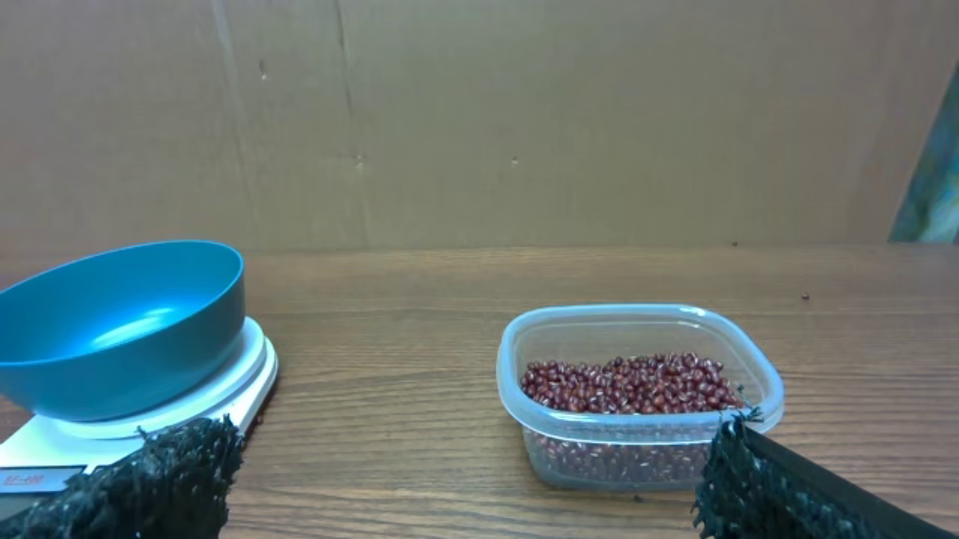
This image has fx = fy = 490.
Question: If this photo were printed mirror-reversed across a two-page spread, which page would the white scale at <54, 449> be on, left or right?
(1) right
(2) left
Answer: 1

Question: If the image were rotated 180 degrees, which side would the blue bowl at <122, 324> be on, right or left?
(1) right
(2) left
Answer: 1

